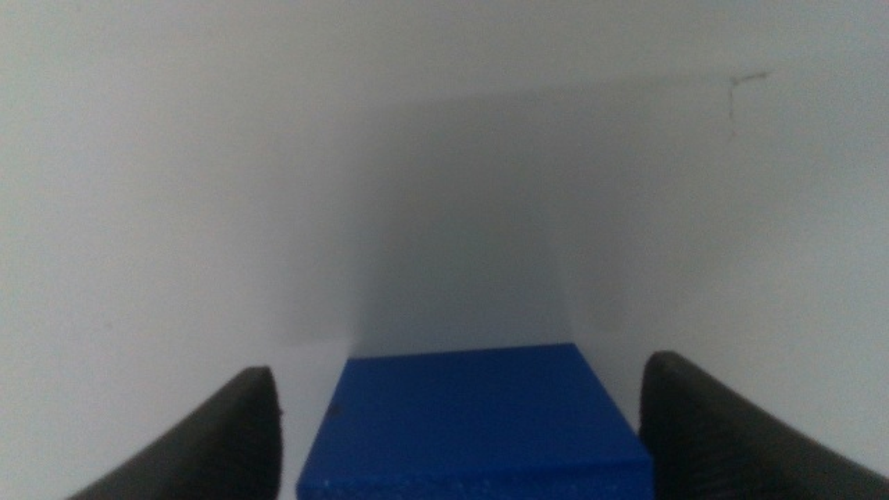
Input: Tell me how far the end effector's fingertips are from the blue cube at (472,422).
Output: Around 0.005 meters.
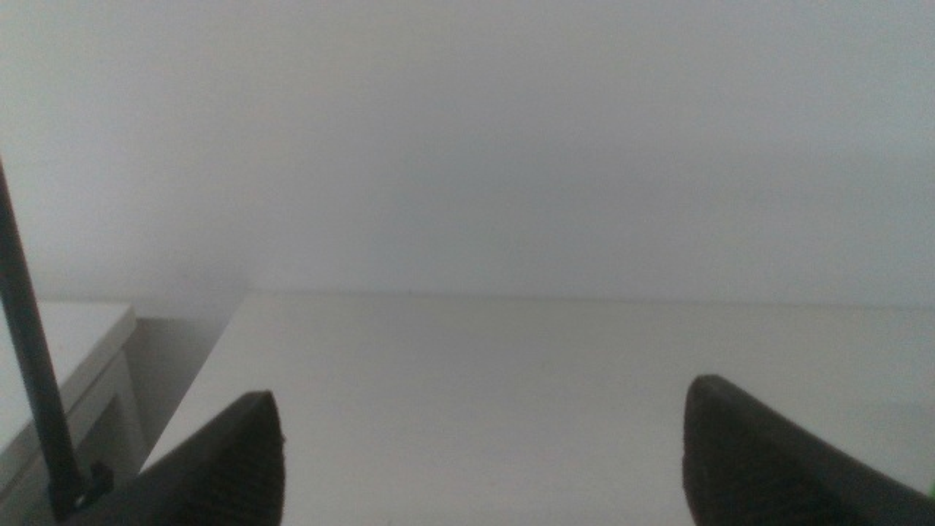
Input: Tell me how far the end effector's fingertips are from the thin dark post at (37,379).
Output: Around 0.420 meters.
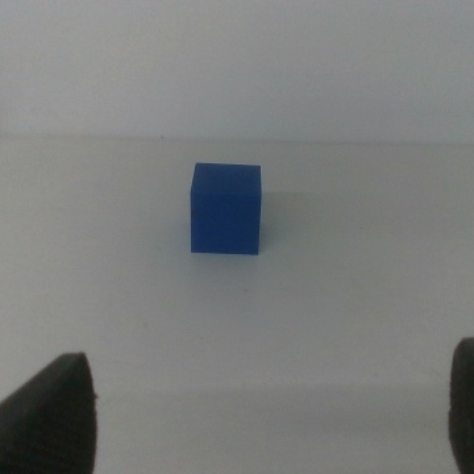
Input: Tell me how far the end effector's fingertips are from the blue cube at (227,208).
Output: Around 0.301 meters.
